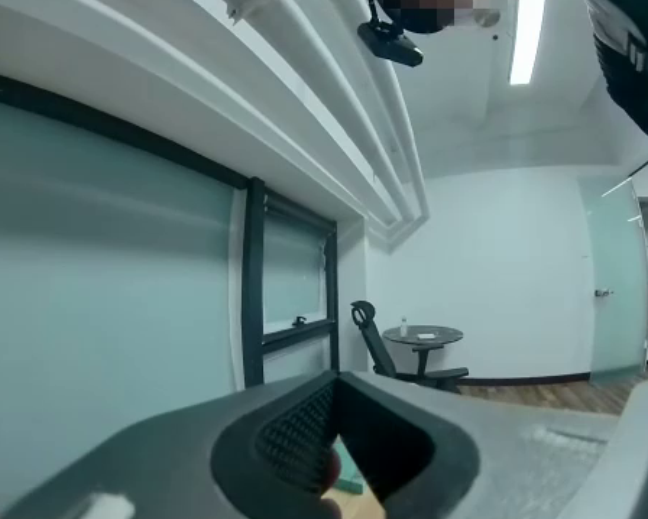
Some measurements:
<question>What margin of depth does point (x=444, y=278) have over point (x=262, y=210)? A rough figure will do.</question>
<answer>About 1.0 m.</answer>
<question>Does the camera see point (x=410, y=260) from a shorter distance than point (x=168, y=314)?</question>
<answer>No.</answer>
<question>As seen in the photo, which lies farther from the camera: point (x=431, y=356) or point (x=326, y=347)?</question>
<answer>Point (x=431, y=356).</answer>
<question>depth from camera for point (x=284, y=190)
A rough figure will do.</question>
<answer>About 1.2 m.</answer>
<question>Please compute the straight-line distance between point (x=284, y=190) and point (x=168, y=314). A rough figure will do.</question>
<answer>About 0.9 m.</answer>
